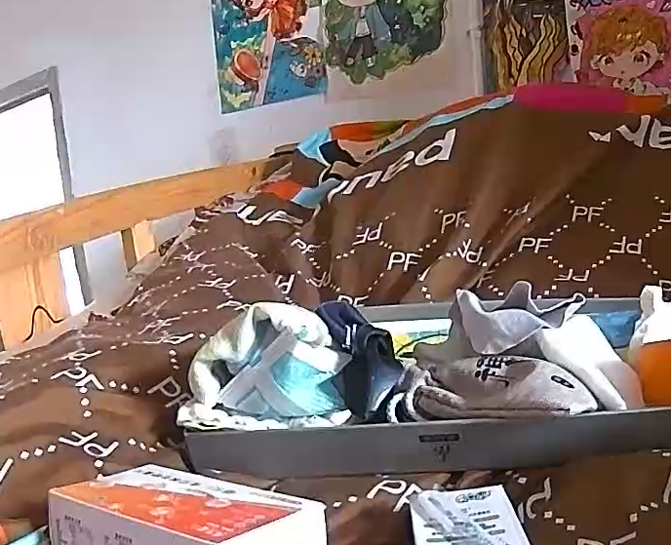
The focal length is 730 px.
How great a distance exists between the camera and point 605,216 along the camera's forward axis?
762 mm

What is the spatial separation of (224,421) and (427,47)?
1.076 m

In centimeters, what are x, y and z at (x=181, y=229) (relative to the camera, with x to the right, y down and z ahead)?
(-24.2, -7.4, 112.2)

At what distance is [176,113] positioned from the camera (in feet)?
5.269

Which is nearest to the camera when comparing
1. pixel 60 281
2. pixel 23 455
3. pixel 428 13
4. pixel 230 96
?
pixel 23 455

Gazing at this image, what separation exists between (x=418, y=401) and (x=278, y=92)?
1.153 metres

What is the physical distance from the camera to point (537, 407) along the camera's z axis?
0.379 m

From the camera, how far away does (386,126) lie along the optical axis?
4.330 feet

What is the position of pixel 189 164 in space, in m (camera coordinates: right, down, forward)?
(-0.334, -0.253, 1.616)

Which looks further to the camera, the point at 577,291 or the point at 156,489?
the point at 577,291

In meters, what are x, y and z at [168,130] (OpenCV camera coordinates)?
(-0.391, -0.336, 1.622)

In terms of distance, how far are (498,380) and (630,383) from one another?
0.087 metres

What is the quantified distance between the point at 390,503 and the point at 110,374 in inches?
9.42

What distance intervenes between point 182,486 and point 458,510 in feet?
0.475

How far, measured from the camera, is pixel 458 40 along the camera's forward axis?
133.1 cm

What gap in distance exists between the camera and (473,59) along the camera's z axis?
52.27 inches

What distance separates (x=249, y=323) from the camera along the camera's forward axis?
1.425 ft

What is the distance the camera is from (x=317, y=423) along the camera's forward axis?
1.449 feet

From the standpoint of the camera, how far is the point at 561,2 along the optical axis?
48.78 inches

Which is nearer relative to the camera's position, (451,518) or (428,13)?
(451,518)

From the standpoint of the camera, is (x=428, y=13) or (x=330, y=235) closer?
(x=330, y=235)

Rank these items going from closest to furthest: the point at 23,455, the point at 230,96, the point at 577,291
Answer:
the point at 23,455, the point at 577,291, the point at 230,96

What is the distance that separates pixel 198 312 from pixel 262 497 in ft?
1.128
